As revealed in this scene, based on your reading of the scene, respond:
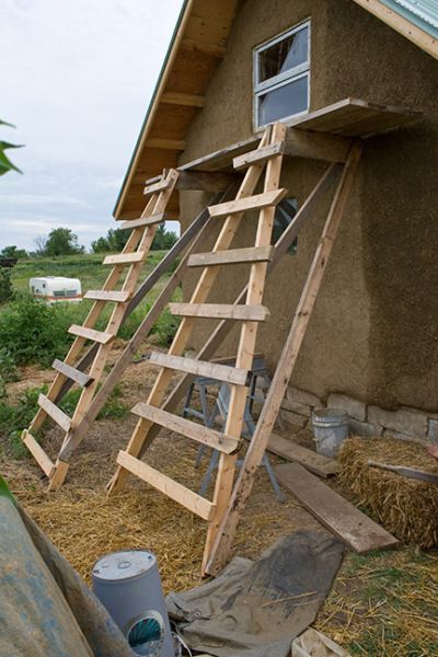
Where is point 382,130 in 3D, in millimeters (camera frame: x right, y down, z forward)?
(1428, -1724, 4812)

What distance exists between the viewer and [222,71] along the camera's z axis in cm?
682

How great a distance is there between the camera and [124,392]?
8352mm

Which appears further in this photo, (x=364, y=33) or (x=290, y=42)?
(x=290, y=42)

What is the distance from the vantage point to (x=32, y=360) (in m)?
10.5

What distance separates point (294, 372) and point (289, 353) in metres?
1.75

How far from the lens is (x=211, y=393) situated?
25.1 feet

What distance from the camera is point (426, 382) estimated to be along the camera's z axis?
4.69m

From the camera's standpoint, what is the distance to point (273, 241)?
21.5 feet

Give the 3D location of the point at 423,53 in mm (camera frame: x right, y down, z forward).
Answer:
(1631, -2199, 4406)

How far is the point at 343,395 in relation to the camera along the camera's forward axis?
5.47m

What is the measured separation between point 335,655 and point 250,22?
6.23 m

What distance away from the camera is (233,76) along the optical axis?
21.8 ft

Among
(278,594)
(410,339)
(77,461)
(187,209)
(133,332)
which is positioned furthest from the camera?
(133,332)

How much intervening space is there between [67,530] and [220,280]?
3.76 meters

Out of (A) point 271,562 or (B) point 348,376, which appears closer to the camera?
(A) point 271,562

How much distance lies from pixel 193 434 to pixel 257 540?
92 cm

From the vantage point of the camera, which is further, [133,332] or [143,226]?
[133,332]

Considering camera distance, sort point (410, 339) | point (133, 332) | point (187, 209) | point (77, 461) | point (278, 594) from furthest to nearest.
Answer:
point (133, 332), point (187, 209), point (77, 461), point (410, 339), point (278, 594)

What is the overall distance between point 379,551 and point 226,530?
1053mm

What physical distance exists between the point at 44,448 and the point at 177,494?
2.63m

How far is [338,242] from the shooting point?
210 inches

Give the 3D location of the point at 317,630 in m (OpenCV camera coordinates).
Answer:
(0.54, 1.66, 3.04)
